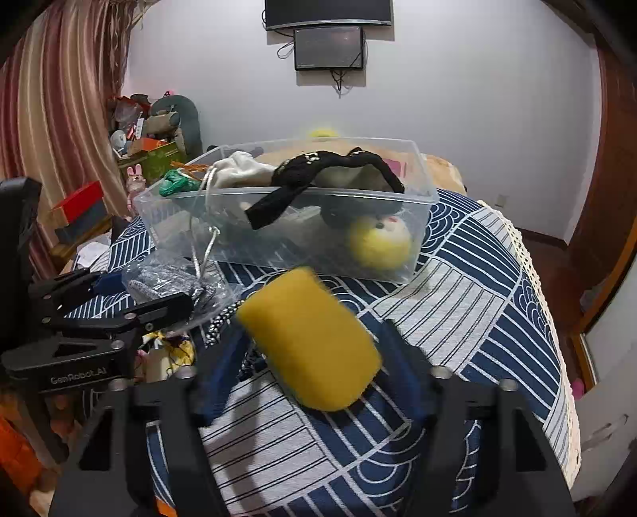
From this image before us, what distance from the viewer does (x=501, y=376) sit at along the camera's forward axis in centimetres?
10.0

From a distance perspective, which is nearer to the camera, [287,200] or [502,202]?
[287,200]

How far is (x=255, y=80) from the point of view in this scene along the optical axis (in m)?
1.202

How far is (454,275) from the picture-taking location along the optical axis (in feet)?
0.529

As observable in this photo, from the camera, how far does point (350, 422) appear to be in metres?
0.103

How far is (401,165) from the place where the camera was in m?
0.252

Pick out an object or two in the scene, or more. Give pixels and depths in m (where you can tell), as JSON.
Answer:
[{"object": "yellow plush", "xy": [378, 242], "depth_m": 0.152}, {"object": "yellow sponge", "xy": [311, 338], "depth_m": 0.099}, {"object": "clear plastic bin", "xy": [422, 199]}]

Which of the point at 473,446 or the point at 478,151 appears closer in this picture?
the point at 473,446

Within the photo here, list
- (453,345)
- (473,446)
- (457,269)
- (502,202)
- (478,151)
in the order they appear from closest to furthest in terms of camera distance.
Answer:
1. (473,446)
2. (453,345)
3. (457,269)
4. (478,151)
5. (502,202)

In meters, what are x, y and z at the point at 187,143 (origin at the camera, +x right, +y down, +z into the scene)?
(-0.844, -0.817, 1.371)

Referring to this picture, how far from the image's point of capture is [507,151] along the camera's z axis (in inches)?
42.94

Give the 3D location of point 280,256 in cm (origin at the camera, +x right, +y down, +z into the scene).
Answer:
(-2.4, -0.6, 18.6)

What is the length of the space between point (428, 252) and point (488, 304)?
0.223 ft

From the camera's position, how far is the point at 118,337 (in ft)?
0.304

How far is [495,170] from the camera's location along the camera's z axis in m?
1.201

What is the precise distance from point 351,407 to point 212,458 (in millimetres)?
77

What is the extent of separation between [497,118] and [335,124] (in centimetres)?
105.3

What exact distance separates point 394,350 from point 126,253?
338 millimetres
